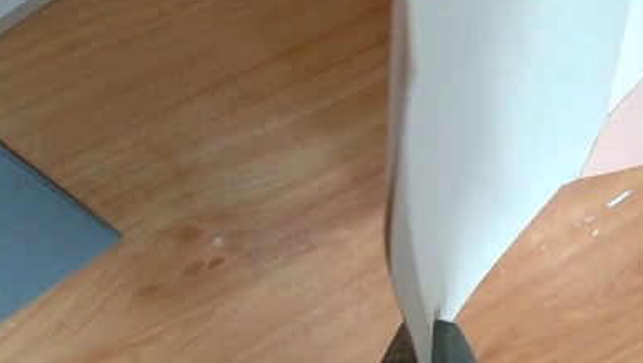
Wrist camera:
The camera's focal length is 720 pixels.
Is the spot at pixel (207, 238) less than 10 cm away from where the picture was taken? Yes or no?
no
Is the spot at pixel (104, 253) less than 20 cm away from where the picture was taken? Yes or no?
yes
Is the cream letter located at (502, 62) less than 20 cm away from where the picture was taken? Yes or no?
yes
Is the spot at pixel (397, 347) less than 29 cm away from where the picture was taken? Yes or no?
yes
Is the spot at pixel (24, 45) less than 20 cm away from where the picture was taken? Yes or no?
yes
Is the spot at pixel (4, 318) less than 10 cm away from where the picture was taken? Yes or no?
no
